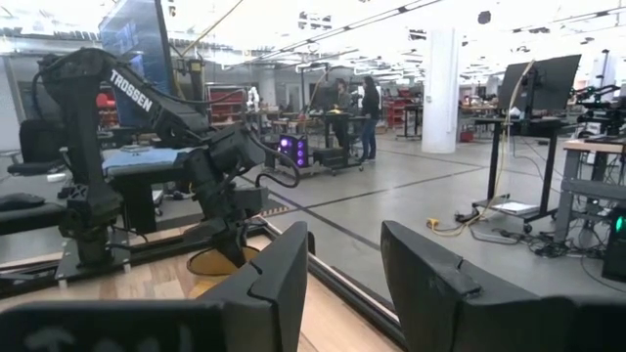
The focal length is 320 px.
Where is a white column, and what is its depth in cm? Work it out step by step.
Position in the image: (437, 131)
Edge pixels: (438, 153), (444, 28)
Size in the image = √((444 - 438)² + (153 - 28)²) = 125 px
Physical size ≈ 222.5 cm
Distance = focal length × physical size / size in the image = 320 × 222.5 / 125 = 569.6 cm
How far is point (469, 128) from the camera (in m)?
6.914
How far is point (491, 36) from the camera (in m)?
5.855
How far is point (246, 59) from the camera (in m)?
5.855
